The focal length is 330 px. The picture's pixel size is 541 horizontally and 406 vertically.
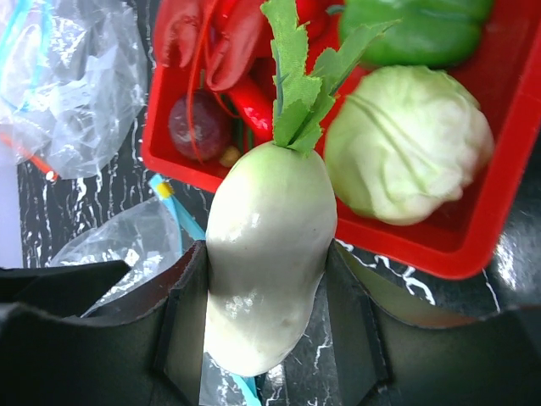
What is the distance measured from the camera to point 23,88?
19.08 inches

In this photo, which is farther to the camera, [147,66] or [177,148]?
[147,66]

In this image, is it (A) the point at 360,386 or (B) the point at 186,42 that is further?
(B) the point at 186,42

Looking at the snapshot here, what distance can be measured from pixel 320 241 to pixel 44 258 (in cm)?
63.5

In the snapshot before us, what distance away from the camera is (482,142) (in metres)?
0.17

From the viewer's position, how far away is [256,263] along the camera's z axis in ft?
0.43

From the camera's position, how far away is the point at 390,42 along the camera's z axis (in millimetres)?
202

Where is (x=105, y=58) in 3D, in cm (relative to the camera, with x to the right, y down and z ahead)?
(-18.8, -16.4, 37.8)

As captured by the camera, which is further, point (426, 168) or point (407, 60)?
point (407, 60)

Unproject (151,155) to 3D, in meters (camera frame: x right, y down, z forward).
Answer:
(-0.110, -0.044, 0.308)

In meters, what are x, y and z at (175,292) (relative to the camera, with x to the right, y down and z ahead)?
(-0.026, 0.025, 0.092)

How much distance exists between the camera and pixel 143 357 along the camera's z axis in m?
0.07

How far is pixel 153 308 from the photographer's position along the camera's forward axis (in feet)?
0.25

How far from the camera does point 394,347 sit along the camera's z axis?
6.8 centimetres

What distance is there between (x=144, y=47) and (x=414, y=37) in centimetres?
36.5

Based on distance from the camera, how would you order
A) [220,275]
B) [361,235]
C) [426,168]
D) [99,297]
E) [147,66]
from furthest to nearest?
[147,66] > [99,297] > [361,235] > [426,168] > [220,275]

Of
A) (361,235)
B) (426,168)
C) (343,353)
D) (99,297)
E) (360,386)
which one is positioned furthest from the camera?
(99,297)

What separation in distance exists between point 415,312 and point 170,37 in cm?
27.6

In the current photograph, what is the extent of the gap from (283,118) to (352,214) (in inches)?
4.27

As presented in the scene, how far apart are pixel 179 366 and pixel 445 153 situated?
156 millimetres

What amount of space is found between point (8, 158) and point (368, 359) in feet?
2.40

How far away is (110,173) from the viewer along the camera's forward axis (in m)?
0.48

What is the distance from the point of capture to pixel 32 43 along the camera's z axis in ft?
1.47
